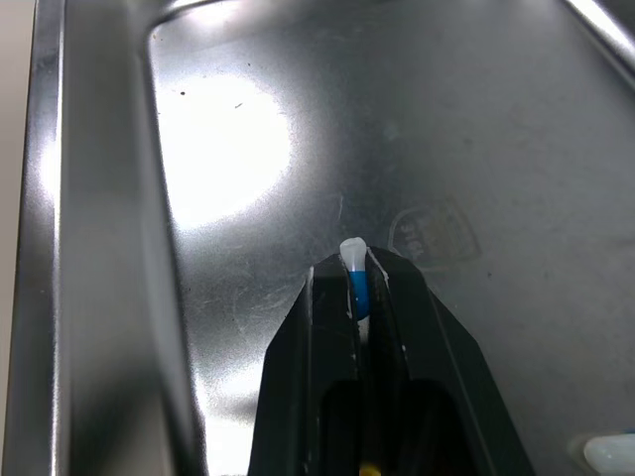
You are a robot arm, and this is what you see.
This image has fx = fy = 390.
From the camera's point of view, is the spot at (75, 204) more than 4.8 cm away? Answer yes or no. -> Yes
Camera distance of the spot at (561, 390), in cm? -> Approx. 8.9 cm
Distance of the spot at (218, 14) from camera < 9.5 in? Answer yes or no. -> Yes
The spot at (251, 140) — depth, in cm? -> Approx. 12.6 cm
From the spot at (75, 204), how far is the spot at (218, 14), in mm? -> Approx. 104 mm
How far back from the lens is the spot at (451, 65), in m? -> Approx. 0.136 m
